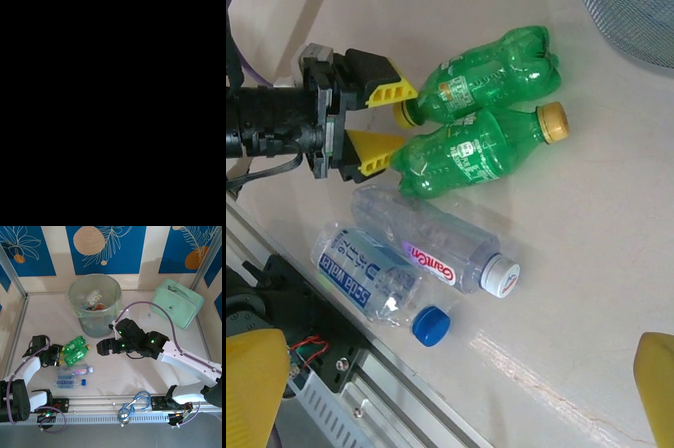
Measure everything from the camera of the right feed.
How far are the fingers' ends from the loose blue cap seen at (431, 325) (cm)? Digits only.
24
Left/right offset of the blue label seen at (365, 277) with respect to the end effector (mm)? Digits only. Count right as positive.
-86
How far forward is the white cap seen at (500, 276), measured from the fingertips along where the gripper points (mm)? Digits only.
178
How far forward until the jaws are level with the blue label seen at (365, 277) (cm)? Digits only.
22
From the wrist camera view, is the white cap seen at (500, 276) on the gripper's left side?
no
